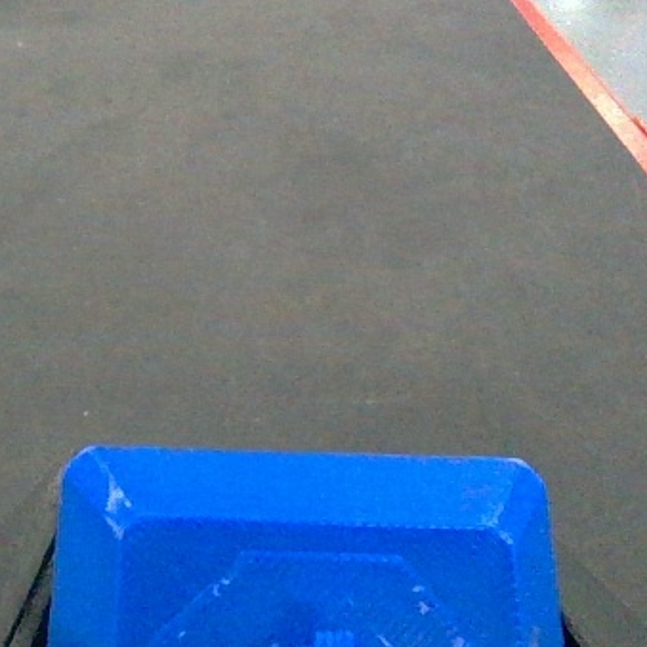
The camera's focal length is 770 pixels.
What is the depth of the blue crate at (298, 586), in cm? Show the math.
Actual span: about 4.5 cm
Endpoints: (54, 586), (556, 586)
Apparent span = 556 - 54 = 502 px
Depth = focal length * actual span / apparent span = 770 * 4.5 / 502 = 6.9 cm
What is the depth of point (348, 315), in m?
0.525
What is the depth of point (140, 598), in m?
0.064
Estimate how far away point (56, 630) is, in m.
0.067
